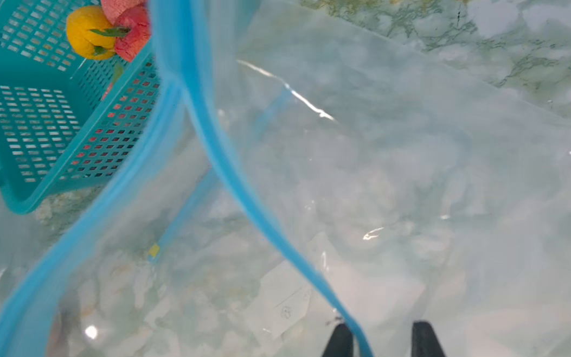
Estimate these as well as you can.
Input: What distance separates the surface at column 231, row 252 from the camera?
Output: 16.8 inches
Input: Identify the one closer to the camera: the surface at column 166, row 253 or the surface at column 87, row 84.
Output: the surface at column 166, row 253
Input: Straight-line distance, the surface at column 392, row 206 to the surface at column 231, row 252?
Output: 7.3 inches
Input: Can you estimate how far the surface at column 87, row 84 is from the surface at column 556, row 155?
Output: 24.3 inches
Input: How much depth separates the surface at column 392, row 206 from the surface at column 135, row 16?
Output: 5.3 inches
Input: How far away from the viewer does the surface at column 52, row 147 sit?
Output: 20.7 inches
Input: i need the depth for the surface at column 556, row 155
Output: 10.4 inches
